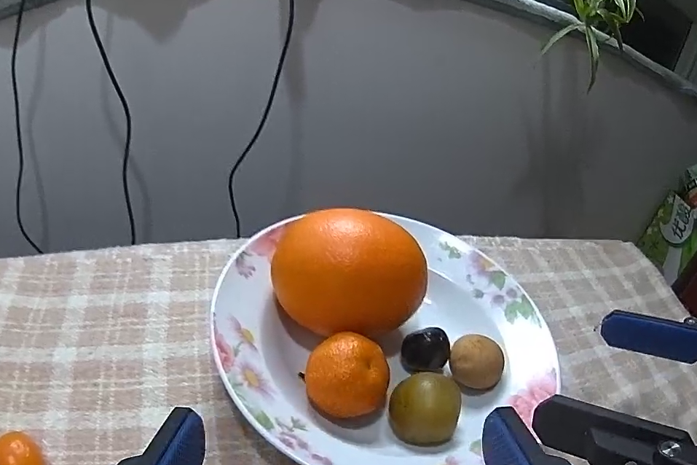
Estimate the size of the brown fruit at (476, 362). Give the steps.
Actual span: about 2.8 cm
Edge pixels: (471, 390), (482, 334)
Span in pixels = sqrt((482 - 471)^2 + (390 - 334)^2) = 57 px
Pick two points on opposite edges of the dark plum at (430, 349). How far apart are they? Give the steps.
Actual span: about 2.5 cm
Edge pixels: (400, 351), (449, 348)
Span in pixels = sqrt((449 - 400)^2 + (351 - 348)^2) = 49 px
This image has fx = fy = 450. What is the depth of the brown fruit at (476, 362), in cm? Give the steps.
Depth = focal length * actual span / span in pixels = 450 * 2.8 / 57 = 22.1 cm
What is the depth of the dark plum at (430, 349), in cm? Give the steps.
Depth = focal length * actual span / span in pixels = 450 * 2.5 / 49 = 23.0 cm
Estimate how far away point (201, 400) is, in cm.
19.7
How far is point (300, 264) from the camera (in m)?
0.20
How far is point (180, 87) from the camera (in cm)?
35.8
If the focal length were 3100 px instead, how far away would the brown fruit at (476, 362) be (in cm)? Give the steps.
Depth = focal length * actual span / span in pixels = 3100 * 2.8 / 57 = 152.3 cm
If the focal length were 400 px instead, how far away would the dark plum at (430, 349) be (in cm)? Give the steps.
Depth = focal length * actual span / span in pixels = 400 * 2.5 / 49 = 20.4 cm
